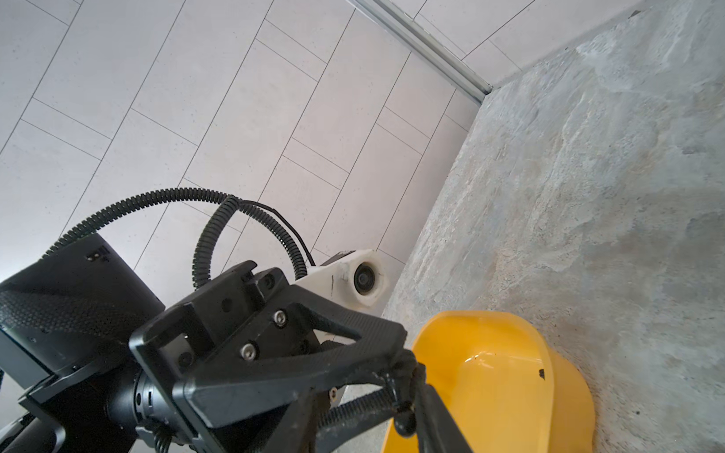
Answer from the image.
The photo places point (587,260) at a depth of 266 mm.
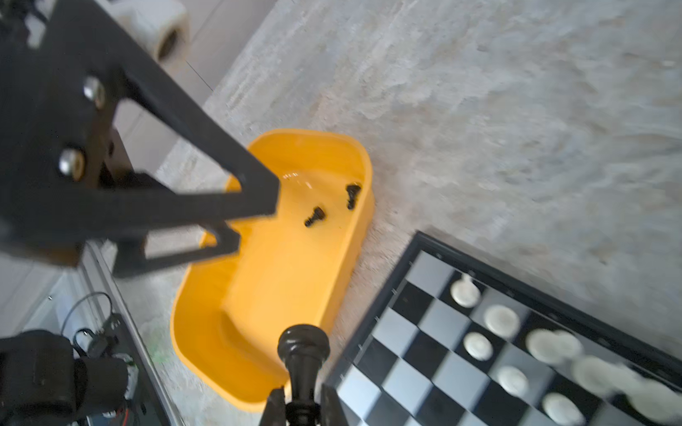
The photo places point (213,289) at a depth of 307 mm.
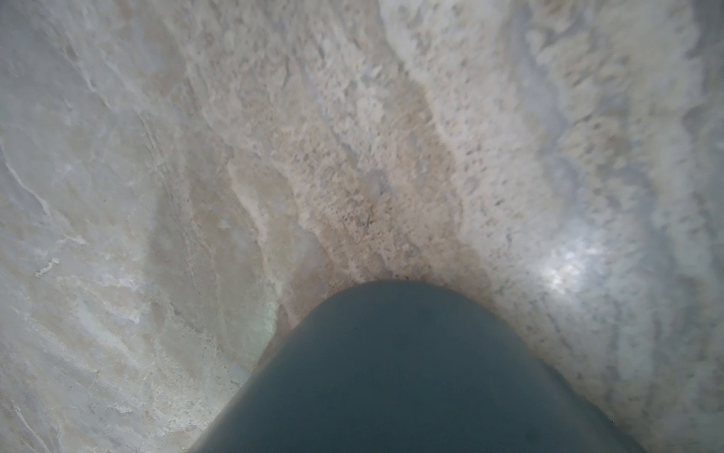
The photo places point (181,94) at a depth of 82 mm.
